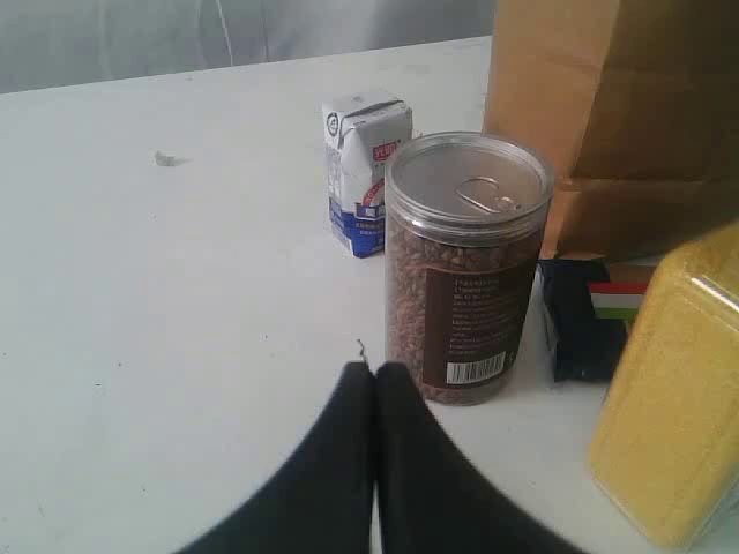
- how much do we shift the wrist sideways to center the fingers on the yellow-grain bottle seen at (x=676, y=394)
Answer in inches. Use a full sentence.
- Relative to the jaws, the side-to-side position of the yellow-grain bottle seen at (x=676, y=394) is 4.3 in to the right.
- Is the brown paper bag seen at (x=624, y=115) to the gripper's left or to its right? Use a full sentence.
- With respect to the fingers, the brown paper bag seen at (x=624, y=115) is located on the right.
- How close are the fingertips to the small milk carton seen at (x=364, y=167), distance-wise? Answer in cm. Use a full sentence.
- The distance from the fingertips to the small milk carton seen at (x=364, y=167) is 24.7 cm.
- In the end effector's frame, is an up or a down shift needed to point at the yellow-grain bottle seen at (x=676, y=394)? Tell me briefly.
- It's down.
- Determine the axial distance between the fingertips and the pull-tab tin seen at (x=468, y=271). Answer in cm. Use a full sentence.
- To be level with the pull-tab tin seen at (x=468, y=271), the gripper must still advance 12.1 cm.
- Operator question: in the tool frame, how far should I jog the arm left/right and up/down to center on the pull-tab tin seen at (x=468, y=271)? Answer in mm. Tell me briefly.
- Move 41 mm to the right and 21 mm down.
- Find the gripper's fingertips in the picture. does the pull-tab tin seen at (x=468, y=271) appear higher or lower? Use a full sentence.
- In the picture, the pull-tab tin seen at (x=468, y=271) appears higher than the gripper's fingertips.
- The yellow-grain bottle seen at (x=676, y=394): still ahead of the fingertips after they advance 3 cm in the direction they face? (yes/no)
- Yes
